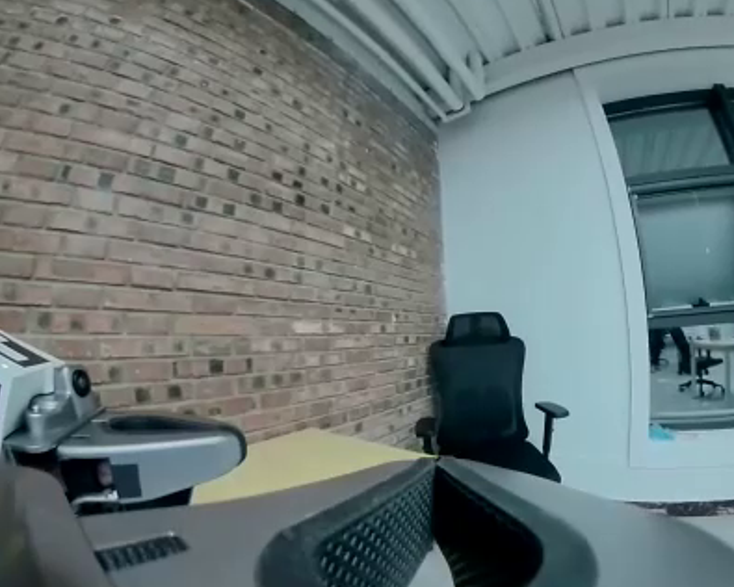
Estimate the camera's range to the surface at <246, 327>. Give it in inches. In this image, the depth of the surface at <246, 327> is roughly 34in.
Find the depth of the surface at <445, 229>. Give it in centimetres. The distance from the camera to the surface at <445, 229> is 181cm.
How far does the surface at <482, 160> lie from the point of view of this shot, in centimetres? The surface at <482, 160> is at a depth of 167cm.
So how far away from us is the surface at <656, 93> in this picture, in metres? From the viewpoint of this photo, the surface at <656, 93> is 1.07m away.
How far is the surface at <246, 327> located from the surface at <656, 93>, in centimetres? The 3D distance between the surface at <246, 327> and the surface at <656, 93> comes to 273cm.
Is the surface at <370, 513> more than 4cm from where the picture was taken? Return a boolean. true
